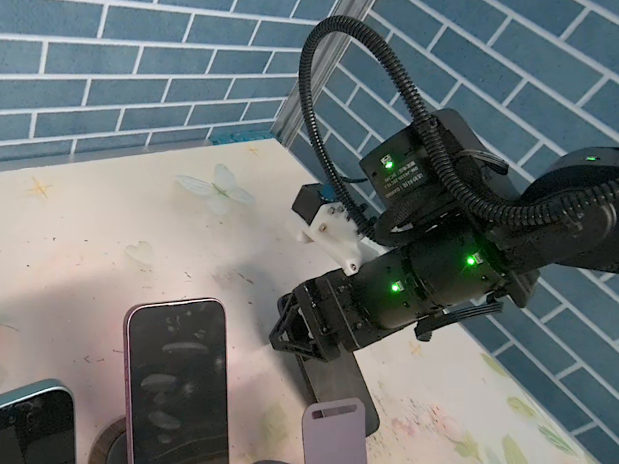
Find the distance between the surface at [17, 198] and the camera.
41.9 cm
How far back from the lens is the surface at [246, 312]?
50.2 cm
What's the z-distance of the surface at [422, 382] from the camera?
59.7 cm
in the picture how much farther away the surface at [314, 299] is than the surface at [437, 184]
5.8 cm
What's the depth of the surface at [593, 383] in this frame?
70.3 cm
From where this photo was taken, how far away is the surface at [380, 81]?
77.8 cm
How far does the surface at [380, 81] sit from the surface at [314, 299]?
46.5 cm
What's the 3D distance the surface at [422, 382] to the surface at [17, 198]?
50.5 cm
